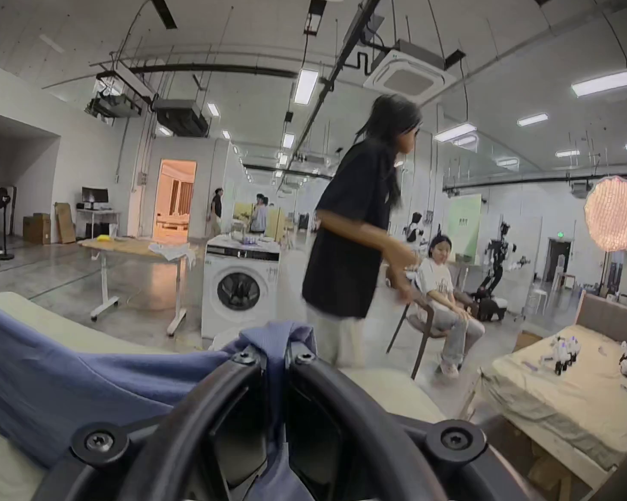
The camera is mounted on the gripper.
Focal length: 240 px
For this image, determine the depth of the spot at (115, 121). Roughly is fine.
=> Somewhere near 450cm.
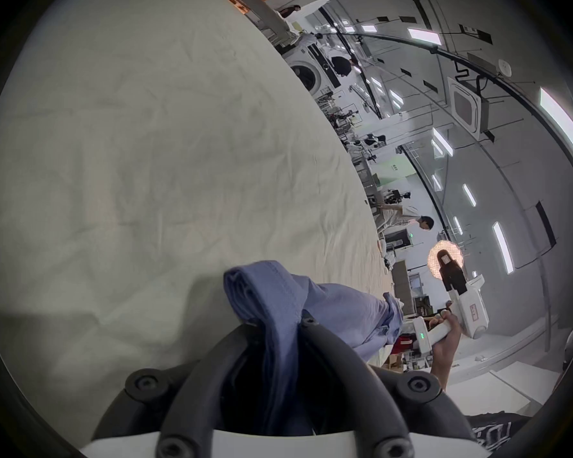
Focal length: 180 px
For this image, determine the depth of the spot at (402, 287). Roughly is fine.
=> Somewhere near 316cm.
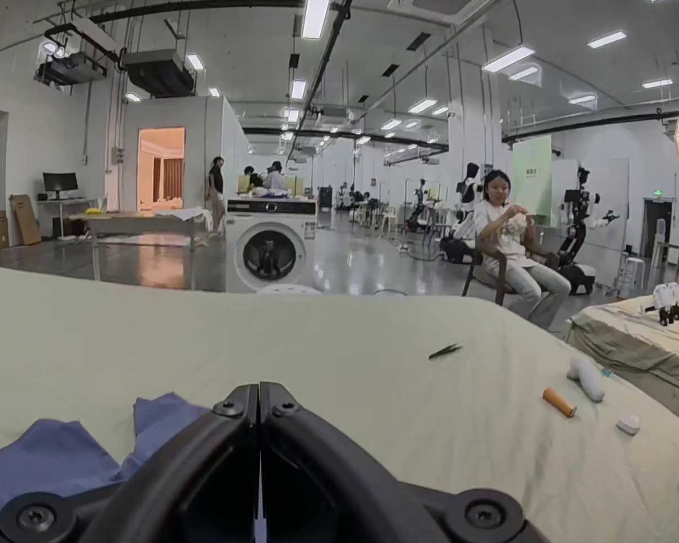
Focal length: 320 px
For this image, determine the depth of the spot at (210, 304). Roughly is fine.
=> Somewhere near 82cm.
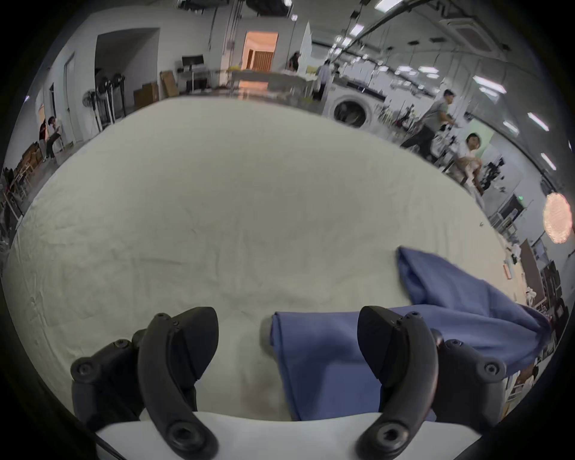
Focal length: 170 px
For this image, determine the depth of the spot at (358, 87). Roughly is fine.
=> Somewhere near 120cm.
